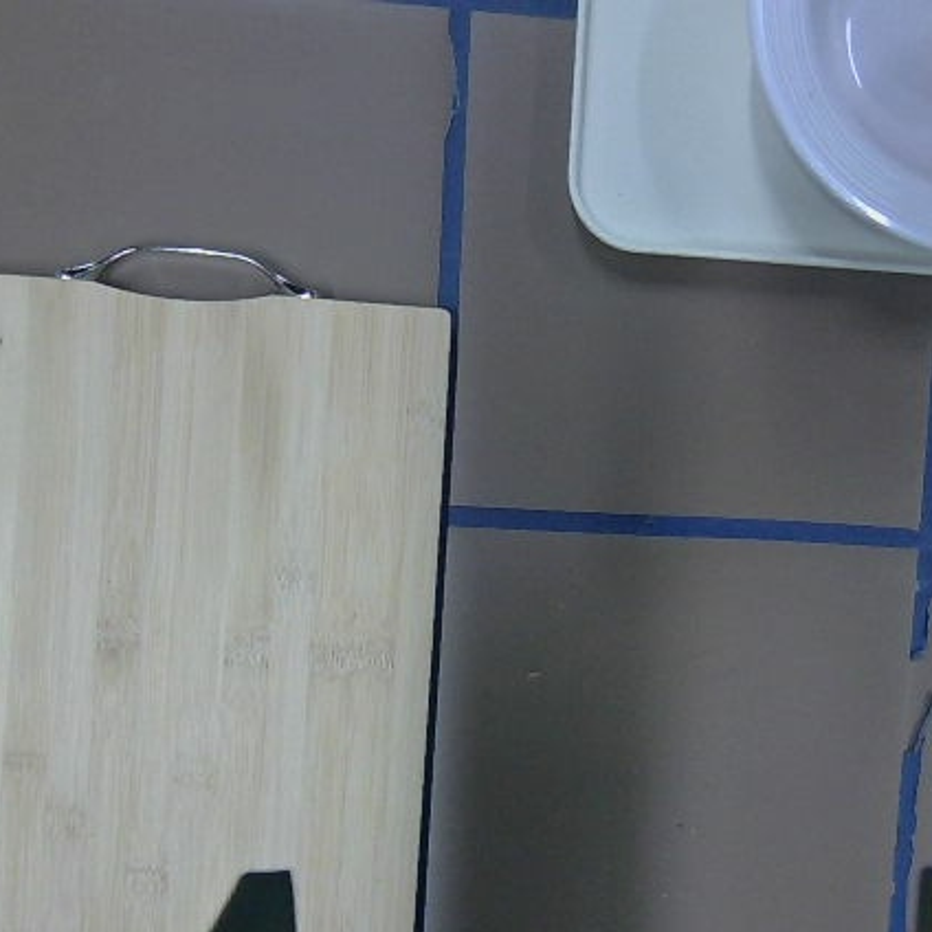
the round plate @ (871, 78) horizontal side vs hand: right
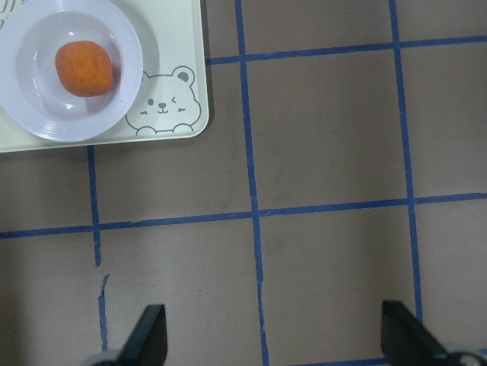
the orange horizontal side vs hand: left
